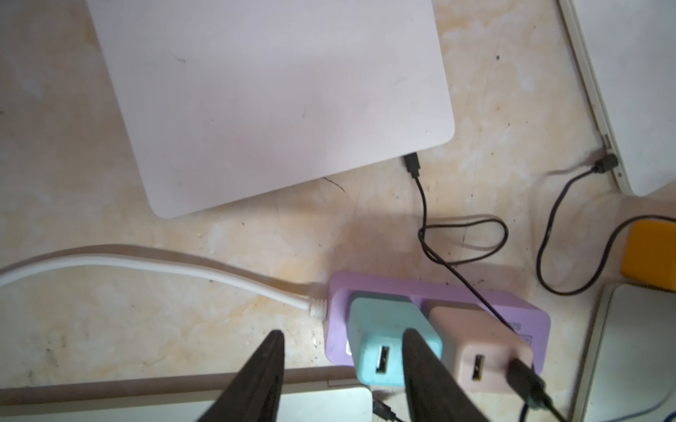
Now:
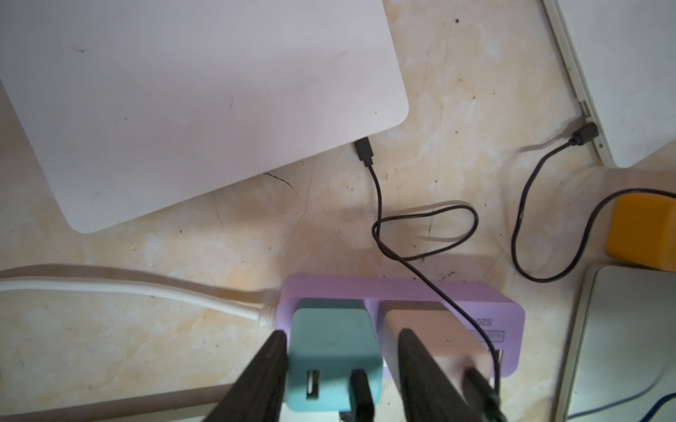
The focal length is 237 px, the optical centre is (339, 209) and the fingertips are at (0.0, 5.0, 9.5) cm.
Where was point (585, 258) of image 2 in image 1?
[603, 276]
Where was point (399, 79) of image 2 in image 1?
[448, 103]
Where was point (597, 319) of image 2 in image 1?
[613, 334]
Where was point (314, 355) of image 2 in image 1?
[386, 334]
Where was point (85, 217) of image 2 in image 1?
[166, 202]
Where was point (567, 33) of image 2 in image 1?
[593, 74]
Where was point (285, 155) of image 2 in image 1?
[345, 162]
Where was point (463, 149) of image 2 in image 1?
[497, 169]
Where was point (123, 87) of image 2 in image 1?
[216, 93]
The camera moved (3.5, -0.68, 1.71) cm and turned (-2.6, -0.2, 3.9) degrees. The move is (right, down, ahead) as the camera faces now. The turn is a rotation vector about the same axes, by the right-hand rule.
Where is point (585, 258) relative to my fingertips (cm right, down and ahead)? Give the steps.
Same point in image 1: (603, 276)
Lens distortion: small
Corrected for the turn = (603, 276) rotated by (2.6, 0.2, -3.9) degrees = (606, 247)
Shift in x = 606 - 585 = 21 px
Pixels from centre = 606 - 339 = 267 px
Depth = (focal length * move right - pixels from centre * move ahead) / shift = (237 * 3.5 - 267 * 1.71) / 21 = (829.5 - 456.57) / 21 = 372.93 / 21 = 17.8 cm
Right of the camera ≈ 18.5 cm
Down from the camera ≈ 3.5 cm
From the fingertips = (right, down, depth) - fingertips = (18.5, 3.5, 17.8) - (0.0, 5.0, 9.5) = (18.5, -1.5, 8.3) cm
Between the fingers? no
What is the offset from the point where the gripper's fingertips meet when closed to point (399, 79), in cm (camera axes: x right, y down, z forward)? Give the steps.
Same point in image 1: (448, 103)
Lens distortion: small
Corrected for the turn = (448, 103) rotated by (2.6, 0.2, -3.9) degrees = (443, 82)
Shift in x = 443 - 399 = 44 px
Pixels from centre = 443 - 339 = 104 px
Depth = (focal length * move right - pixels from centre * move ahead) / shift = (237 * 3.5 - 104 * 1.71) / 44 = (829.5 - 177.84) / 44 = 651.66 / 44 = 14.8 cm
Right of the camera ≈ 3.7 cm
Down from the camera ≈ -7.6 cm
From the fingertips = (right, down, depth) - fingertips = (3.7, -7.6, 14.8) - (0.0, 5.0, 9.5) = (3.7, -12.6, 5.3) cm
Between the fingers? no
